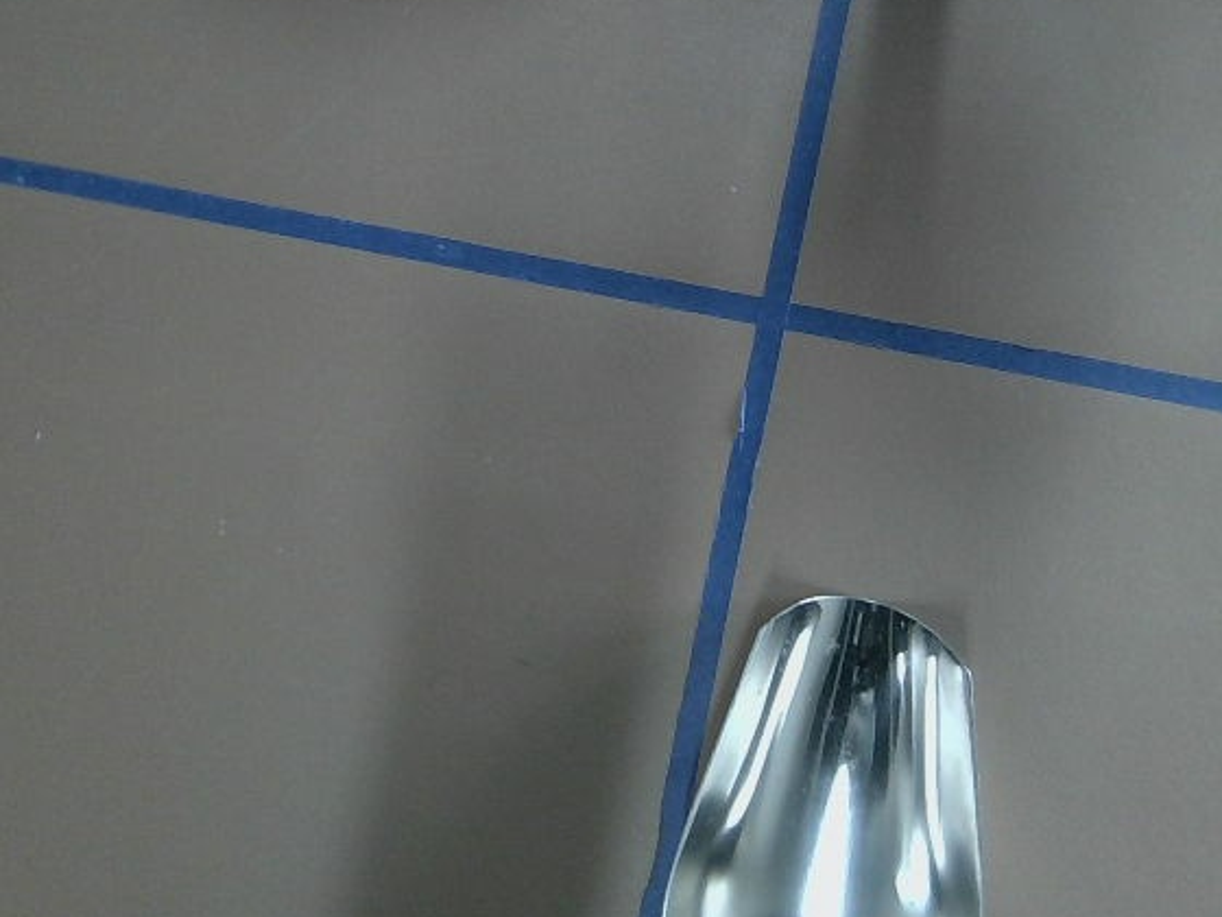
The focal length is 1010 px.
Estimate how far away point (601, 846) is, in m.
0.349
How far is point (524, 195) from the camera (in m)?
0.366
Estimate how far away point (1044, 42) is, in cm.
35.8
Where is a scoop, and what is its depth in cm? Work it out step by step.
Location: (832, 819)
Edges: (710, 761), (974, 761)
Span in pixels = 974 - 710 = 264 px
Actual span ≈ 8.7 cm
Distance from the camera = focal length × actual span / span in pixels = 1010 × 8.7 / 264 = 33.3 cm
